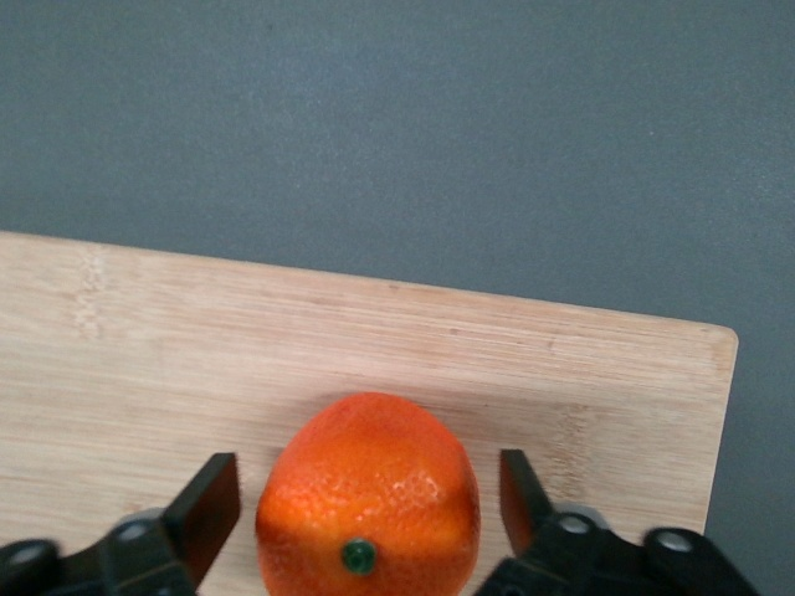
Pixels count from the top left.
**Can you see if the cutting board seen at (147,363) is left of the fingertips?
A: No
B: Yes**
B: Yes

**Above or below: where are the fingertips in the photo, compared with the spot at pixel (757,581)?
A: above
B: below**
A: above

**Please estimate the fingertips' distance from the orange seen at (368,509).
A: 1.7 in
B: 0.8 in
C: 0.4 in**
A: 1.7 in

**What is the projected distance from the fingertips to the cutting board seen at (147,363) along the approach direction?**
0.7 in

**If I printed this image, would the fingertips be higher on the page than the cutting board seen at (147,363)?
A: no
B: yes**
A: no

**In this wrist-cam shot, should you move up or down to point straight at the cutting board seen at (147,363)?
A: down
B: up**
B: up

